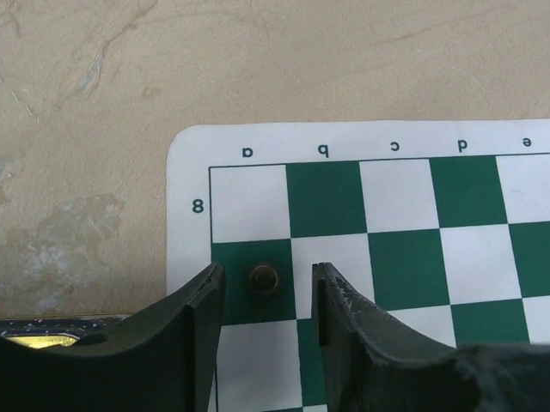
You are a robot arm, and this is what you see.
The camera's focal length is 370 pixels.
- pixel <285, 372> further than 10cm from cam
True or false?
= true
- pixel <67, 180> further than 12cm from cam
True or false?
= true
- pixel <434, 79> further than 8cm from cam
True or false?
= true
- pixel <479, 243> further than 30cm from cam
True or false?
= false
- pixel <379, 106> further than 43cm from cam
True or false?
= false
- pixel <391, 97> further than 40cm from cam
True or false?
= false
